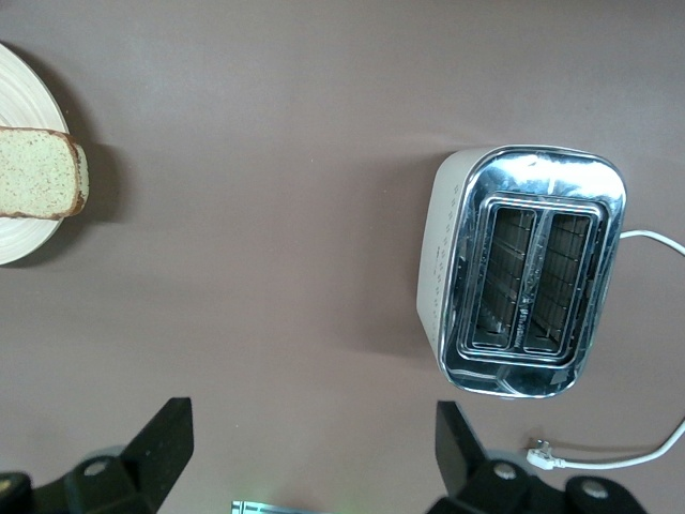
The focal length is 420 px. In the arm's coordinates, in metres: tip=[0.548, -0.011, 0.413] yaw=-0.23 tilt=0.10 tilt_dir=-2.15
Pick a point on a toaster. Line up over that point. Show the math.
Toaster: pixel (524, 222)
Spot straight below the gripper: (344, 237)
Offset right in the picture ≈ 0.184 m
Offset up in the picture ≈ 0.041 m
Picture right, in the arm's axes = (cos(yaw), sin(yaw)) = (cos(-0.23), sin(-0.23)) = (0.974, -0.228)
Picture up, in the arm's axes = (-sin(yaw), cos(yaw)) = (0.228, 0.974)
Move = offset right × picture right + offset up × picture up = 0.184 × (0.974, -0.228) + 0.041 × (0.228, 0.974) = (0.189, -0.002) m
New position = tip + move = (0.548, -0.011) + (0.189, -0.002) = (0.737, -0.013) m
Length of the move = √(0.189² + (-0.002)²) = 0.189 m
Lined up already (within 0.02 m)? 0.189 ≥ 0.02, so no
